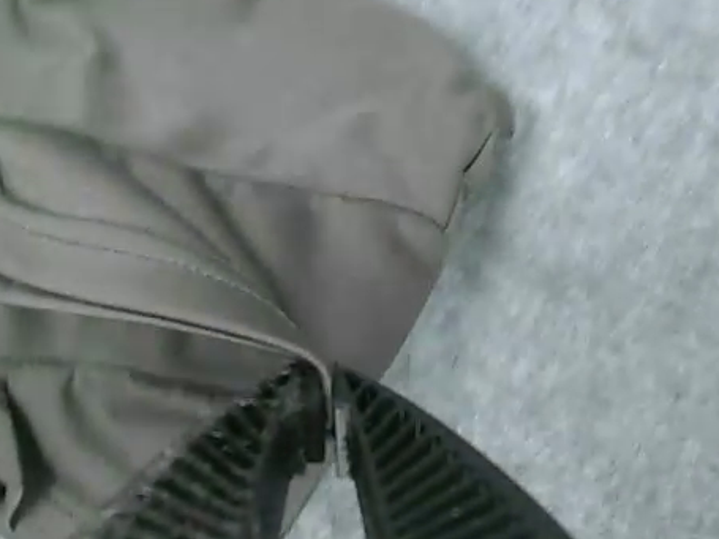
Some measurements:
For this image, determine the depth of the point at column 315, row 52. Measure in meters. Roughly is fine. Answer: approx. 0.26 meters
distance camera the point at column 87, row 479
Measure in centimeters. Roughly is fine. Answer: approx. 24 centimeters
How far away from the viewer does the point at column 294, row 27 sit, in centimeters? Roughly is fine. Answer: approx. 26 centimeters
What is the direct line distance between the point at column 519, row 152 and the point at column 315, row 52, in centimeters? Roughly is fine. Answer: approx. 9 centimeters
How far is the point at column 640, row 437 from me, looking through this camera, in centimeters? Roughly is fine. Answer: approx. 29 centimeters
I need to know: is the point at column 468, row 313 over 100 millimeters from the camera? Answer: yes
